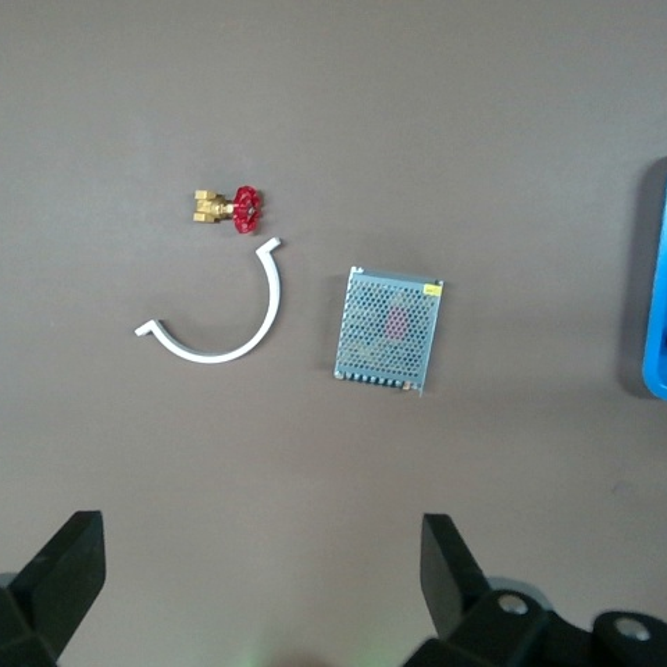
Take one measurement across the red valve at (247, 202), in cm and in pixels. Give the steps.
Actual span ~ 4.9 cm
Opposite edges: (247, 186), (247, 232)
Span in the image = 232 - 186 = 46 px
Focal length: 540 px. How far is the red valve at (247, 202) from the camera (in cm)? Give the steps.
Depth = focal length * actual span / span in the image = 540 * 4.9 / 46 = 57.5 cm
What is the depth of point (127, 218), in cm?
63.3
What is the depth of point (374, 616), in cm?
68.4
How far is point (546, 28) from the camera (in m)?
0.558
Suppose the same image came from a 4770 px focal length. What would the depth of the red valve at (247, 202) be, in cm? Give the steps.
Depth = focal length * actual span / span in the image = 4770 * 4.9 / 46 = 508.1 cm
